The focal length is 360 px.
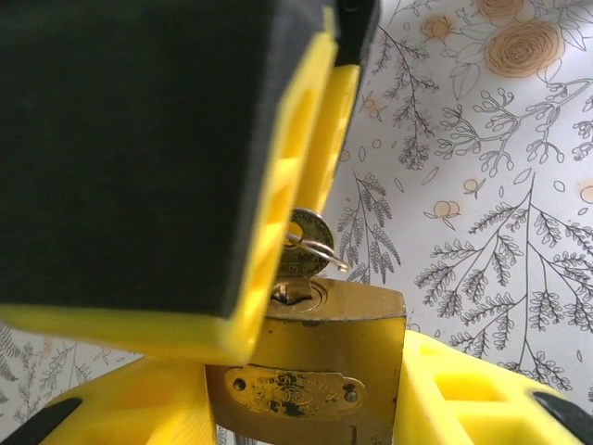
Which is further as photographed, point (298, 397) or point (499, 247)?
point (499, 247)

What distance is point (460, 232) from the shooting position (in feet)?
0.647

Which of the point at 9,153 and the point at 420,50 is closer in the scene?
the point at 9,153

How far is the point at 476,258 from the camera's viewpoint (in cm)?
19.0

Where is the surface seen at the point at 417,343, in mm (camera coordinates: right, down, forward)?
(26, 26, 79)

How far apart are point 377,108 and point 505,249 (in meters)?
0.120

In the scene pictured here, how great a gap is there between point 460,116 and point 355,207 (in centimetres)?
8.3

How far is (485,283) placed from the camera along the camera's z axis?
0.607 feet

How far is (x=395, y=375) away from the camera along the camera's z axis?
0.235 ft

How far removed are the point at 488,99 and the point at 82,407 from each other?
23.6cm

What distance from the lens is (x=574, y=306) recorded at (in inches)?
6.56

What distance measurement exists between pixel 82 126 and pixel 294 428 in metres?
0.063

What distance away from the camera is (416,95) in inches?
9.14

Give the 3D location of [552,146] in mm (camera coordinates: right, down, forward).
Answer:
(134, -41, 190)

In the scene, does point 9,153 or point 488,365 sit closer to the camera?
point 9,153

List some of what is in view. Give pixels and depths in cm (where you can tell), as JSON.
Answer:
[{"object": "key", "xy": [305, 235]}, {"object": "brass padlock", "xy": [310, 372], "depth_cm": 6.9}]

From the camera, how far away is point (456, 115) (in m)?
0.217

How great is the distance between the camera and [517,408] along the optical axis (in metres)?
0.056
